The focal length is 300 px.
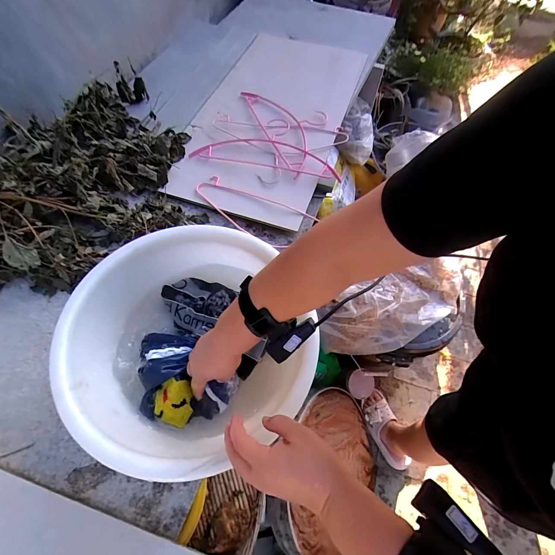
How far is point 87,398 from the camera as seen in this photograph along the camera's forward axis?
407 millimetres

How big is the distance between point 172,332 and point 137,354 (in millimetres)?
67

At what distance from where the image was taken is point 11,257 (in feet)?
1.75

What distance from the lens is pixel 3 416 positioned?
19.21 inches

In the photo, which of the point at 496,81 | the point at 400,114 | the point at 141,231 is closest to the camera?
the point at 141,231

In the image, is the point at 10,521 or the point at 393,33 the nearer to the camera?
the point at 10,521

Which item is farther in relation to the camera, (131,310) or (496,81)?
(496,81)

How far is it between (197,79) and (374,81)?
62.2cm

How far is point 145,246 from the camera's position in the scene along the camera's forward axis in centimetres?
51.3

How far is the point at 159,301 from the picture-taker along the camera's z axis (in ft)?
1.82

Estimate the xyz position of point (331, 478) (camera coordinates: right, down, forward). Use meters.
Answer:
(0.050, 0.188, 0.283)

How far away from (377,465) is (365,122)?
3.907ft

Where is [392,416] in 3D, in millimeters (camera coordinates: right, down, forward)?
(386, 470, 1022)

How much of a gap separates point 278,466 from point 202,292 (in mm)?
339

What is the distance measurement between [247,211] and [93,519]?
0.60 metres

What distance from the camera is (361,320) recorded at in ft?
2.58

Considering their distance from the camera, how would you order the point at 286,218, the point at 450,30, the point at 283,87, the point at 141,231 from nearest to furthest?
the point at 141,231 < the point at 286,218 < the point at 283,87 < the point at 450,30

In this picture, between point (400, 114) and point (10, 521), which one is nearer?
point (10, 521)

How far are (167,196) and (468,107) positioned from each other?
6.801 ft

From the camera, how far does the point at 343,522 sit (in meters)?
0.27

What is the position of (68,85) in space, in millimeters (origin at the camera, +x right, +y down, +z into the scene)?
(-513, -471, 743)

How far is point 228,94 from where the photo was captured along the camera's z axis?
3.467 feet

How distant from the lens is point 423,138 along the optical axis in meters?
1.14
